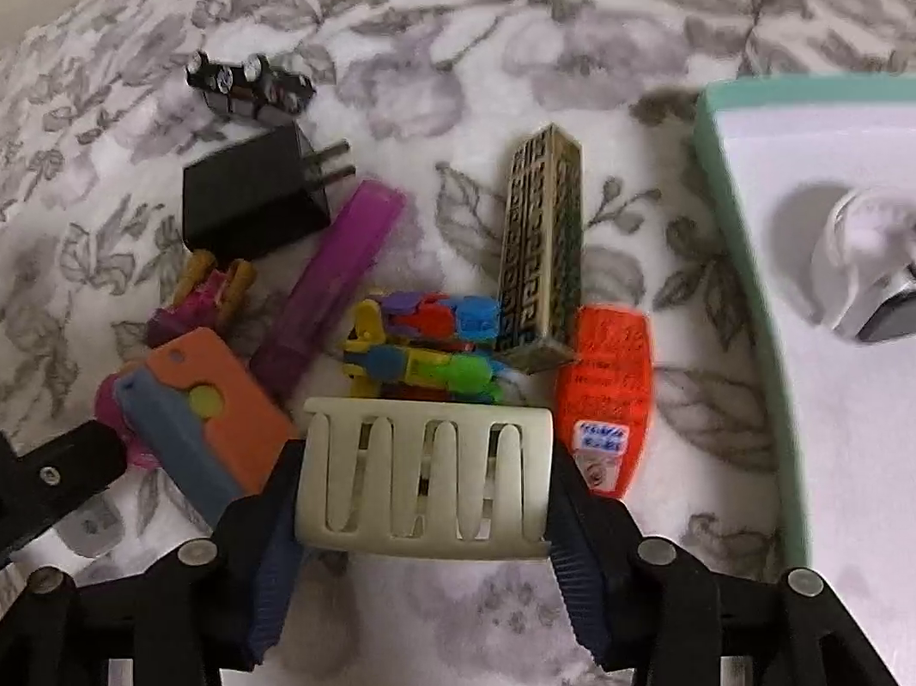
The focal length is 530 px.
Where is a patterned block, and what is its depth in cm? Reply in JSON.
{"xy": [543, 255], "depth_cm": 13.9}
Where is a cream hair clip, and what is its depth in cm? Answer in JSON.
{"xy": [423, 478], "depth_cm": 10.1}
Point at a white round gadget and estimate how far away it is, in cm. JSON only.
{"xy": [870, 272], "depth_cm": 10.5}
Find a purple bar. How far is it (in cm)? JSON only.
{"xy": [331, 286], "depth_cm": 17.7}
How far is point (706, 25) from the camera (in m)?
0.178
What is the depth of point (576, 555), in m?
0.082
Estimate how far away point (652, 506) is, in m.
0.132
